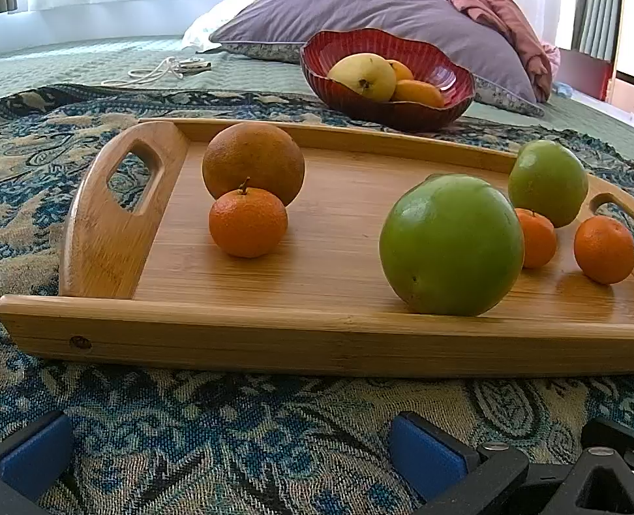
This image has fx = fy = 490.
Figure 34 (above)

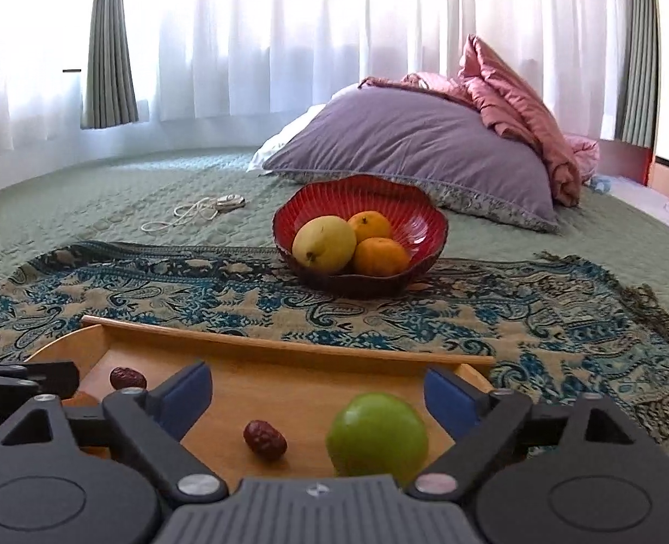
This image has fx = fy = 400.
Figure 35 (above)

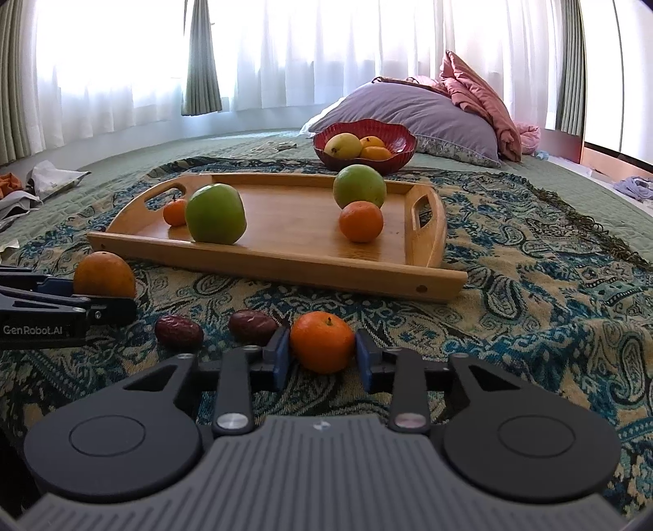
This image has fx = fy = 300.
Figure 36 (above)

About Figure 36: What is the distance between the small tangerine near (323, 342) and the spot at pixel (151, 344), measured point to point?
114 mm

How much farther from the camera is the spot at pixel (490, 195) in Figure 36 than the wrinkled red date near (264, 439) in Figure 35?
215 mm

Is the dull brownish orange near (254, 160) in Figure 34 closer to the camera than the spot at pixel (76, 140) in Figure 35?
Yes

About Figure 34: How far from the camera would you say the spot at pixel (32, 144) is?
356 mm

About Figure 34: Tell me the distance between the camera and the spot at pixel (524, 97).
830 mm

